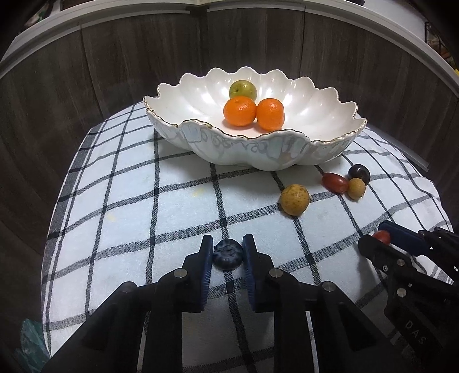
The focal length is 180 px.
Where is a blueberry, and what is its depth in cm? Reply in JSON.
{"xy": [227, 257], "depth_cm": 11.3}
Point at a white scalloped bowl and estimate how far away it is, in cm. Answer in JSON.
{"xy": [321, 126], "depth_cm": 22.2}
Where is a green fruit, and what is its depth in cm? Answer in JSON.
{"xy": [241, 87], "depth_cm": 24.9}
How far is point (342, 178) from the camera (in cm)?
15.3
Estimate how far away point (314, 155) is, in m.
0.132
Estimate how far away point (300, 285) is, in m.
0.067
